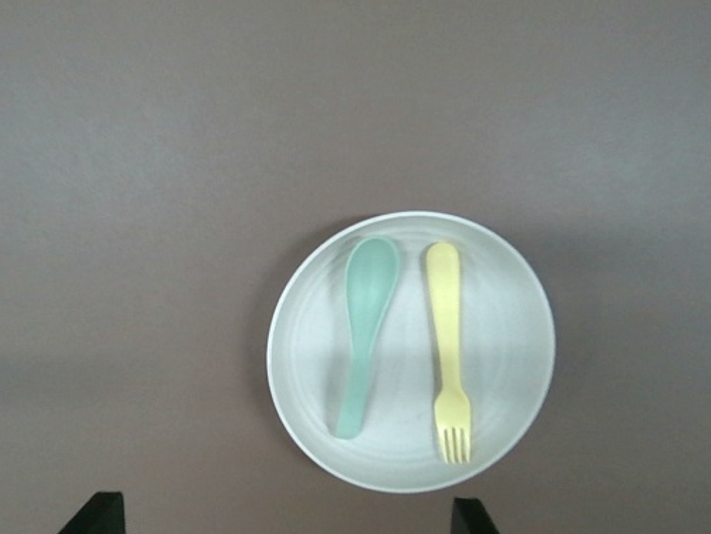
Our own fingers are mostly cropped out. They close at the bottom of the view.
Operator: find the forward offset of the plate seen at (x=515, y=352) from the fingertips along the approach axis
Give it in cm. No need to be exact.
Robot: 24cm.
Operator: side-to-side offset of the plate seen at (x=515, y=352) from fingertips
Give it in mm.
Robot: 149mm right.
